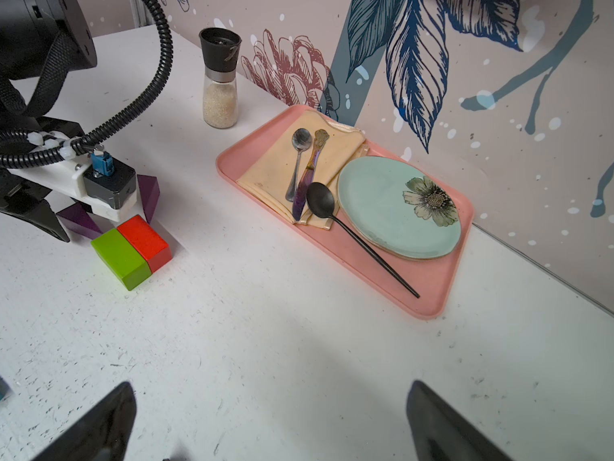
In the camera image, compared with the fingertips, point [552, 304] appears higher.
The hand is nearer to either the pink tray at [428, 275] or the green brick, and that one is the green brick.
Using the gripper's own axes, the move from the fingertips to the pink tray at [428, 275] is 8.5in to the right, 4.9in down and 10.3in forward.
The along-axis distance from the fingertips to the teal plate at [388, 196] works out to 14.7in.
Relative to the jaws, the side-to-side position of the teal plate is 7.4in to the right.
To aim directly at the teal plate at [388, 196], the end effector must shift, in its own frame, down.
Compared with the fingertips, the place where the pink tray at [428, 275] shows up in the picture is higher.
